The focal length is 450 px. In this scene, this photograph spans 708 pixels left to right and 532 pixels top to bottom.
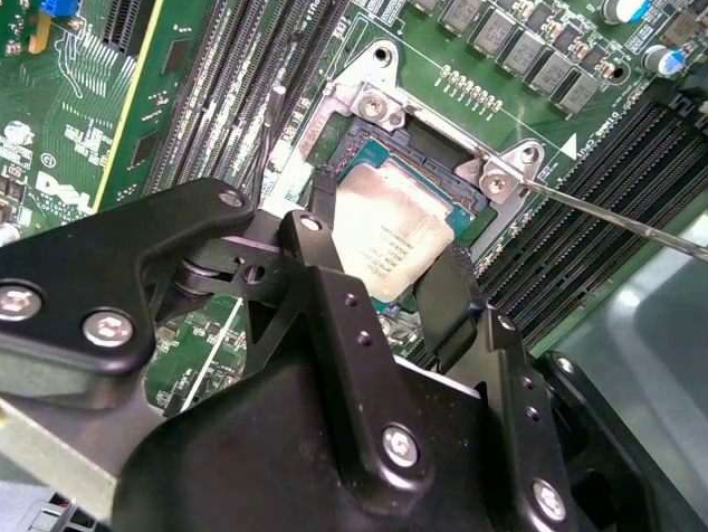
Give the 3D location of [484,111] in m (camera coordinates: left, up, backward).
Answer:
(-0.040, 0.048, -0.136)

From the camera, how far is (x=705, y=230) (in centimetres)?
14.9

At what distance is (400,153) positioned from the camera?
0.463ft

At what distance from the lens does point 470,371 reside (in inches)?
4.14

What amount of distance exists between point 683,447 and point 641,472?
0.052 m

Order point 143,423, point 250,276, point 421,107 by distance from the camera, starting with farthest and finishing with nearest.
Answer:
point 421,107
point 250,276
point 143,423

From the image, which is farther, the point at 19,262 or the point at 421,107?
the point at 421,107

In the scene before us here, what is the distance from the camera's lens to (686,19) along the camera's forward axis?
0.394ft

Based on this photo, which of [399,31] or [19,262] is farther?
[399,31]

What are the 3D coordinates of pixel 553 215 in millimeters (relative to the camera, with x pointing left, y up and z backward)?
(-68, 17, -150)

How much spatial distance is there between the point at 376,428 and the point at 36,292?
0.167 ft

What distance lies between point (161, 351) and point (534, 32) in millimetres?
187

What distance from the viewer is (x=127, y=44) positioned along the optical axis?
0.122 metres

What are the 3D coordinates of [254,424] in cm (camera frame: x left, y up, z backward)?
(1.4, -2.2, -6.1)

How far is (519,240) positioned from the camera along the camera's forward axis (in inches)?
6.17

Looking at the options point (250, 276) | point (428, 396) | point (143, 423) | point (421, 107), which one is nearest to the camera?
point (143, 423)

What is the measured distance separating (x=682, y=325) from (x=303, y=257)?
5.05 inches

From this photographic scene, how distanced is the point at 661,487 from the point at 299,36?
140 millimetres

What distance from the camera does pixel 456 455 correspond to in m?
0.074

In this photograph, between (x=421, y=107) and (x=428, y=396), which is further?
(x=421, y=107)

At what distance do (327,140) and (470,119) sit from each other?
4.5cm

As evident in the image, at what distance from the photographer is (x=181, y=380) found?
0.207m

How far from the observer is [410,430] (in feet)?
0.213
